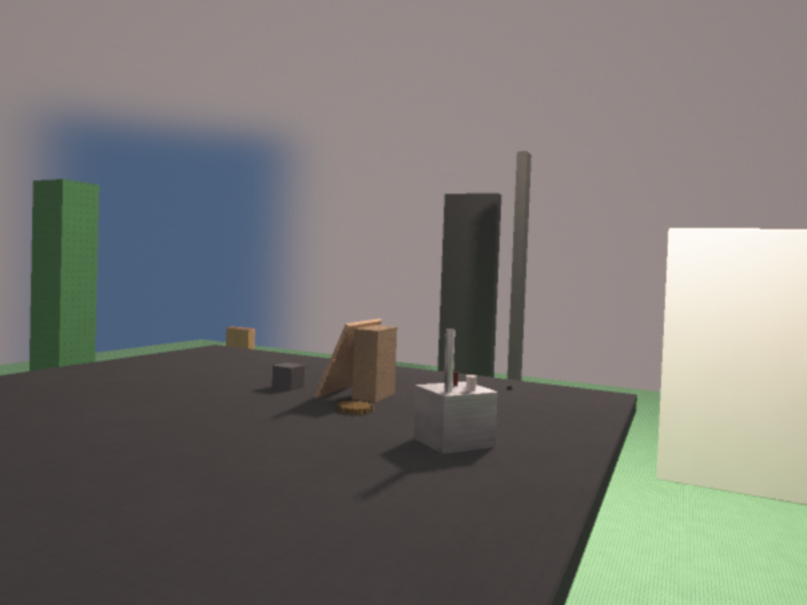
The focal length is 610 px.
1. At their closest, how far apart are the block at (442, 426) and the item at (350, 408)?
Around 0.12 m.
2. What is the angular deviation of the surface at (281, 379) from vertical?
Around 0°.
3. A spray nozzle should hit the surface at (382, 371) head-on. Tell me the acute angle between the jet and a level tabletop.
Around 0°.
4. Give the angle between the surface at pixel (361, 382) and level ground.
Around 90°.
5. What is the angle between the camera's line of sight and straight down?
Around 87°.
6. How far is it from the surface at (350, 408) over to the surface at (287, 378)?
Around 0.17 m.
